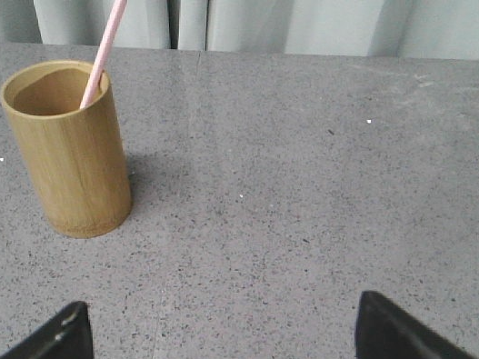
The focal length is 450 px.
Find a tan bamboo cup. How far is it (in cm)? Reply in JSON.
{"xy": [71, 145], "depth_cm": 32.5}
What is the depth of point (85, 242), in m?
0.40
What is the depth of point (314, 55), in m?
0.65
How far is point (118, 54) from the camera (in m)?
0.64
